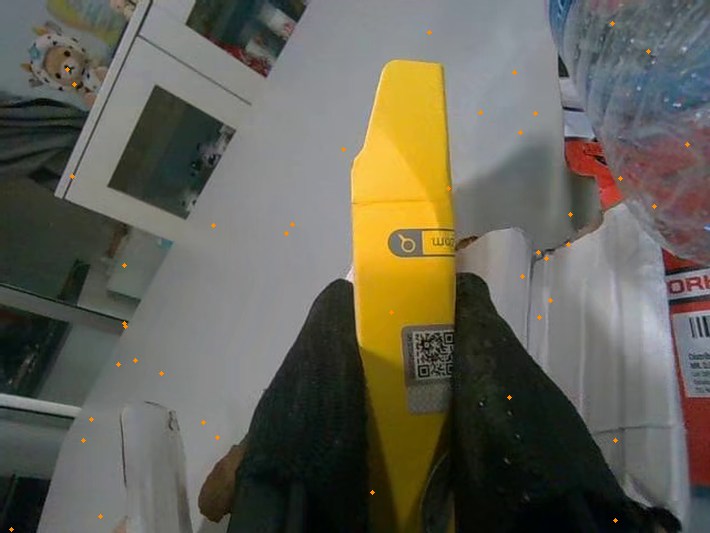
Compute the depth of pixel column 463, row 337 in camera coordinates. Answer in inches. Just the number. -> 2.8
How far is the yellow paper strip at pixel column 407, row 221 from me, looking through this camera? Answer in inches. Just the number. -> 3.1
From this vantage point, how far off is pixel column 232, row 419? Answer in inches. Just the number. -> 11.3
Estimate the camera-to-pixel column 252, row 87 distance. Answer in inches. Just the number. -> 37.1
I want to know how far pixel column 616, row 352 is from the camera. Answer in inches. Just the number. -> 4.0
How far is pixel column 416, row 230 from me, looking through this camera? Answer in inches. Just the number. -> 3.1
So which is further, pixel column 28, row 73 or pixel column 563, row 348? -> pixel column 28, row 73
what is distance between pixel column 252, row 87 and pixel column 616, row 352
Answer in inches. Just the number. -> 38.1
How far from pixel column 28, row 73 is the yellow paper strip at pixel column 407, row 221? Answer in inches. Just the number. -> 49.3
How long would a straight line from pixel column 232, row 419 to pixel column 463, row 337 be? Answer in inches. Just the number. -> 9.9
